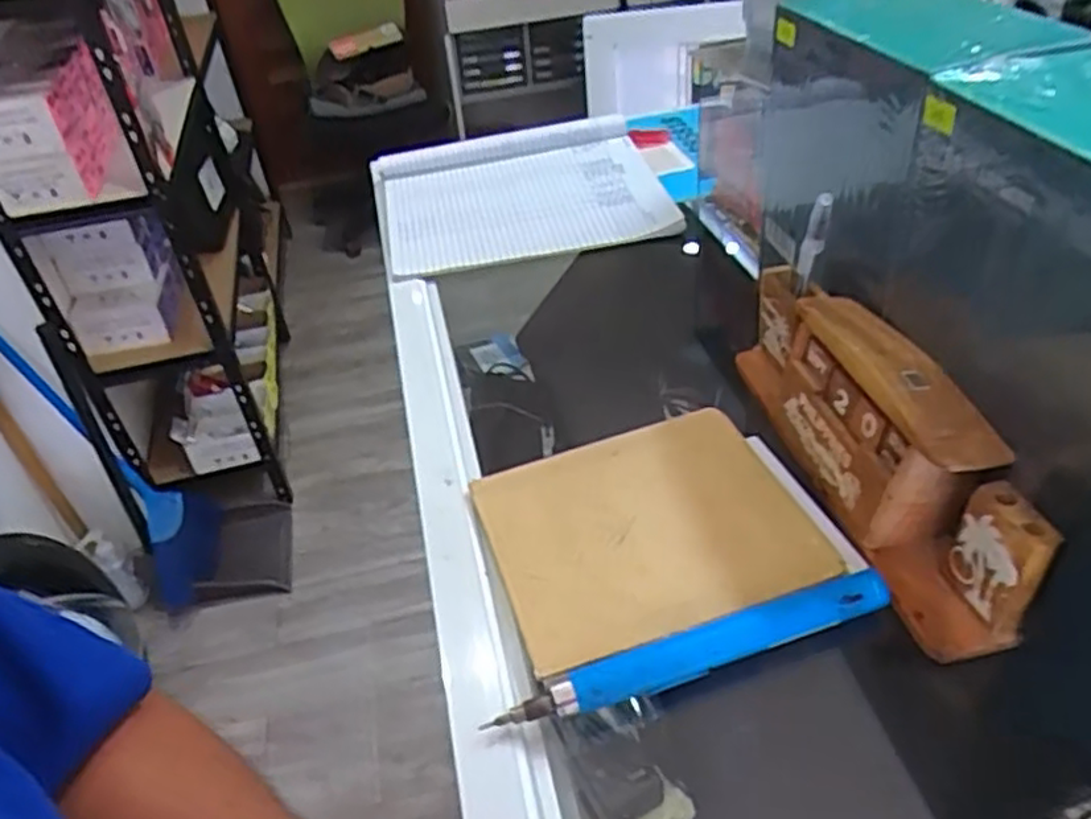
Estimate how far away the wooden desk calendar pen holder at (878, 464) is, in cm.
42.5
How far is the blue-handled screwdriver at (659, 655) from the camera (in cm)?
35.4
